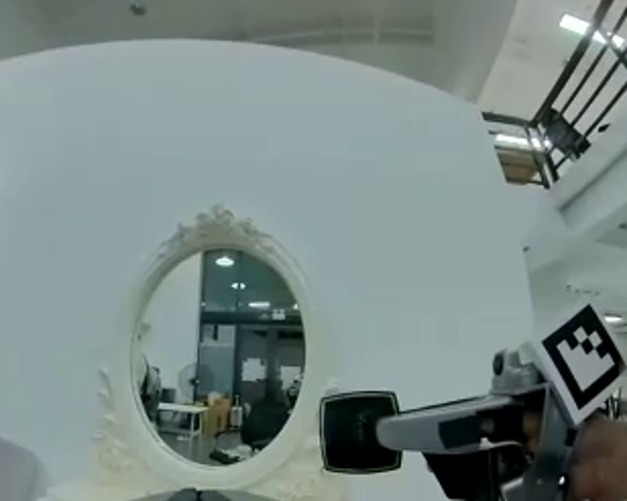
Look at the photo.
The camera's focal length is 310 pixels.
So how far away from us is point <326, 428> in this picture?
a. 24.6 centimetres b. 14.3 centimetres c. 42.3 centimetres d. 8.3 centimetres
a

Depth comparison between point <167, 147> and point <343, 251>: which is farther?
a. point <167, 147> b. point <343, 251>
a

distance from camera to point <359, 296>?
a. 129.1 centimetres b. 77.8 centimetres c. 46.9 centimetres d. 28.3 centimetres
b

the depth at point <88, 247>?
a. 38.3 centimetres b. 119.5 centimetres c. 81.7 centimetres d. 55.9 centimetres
c

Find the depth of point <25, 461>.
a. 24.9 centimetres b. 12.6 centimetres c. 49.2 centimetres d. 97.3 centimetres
c

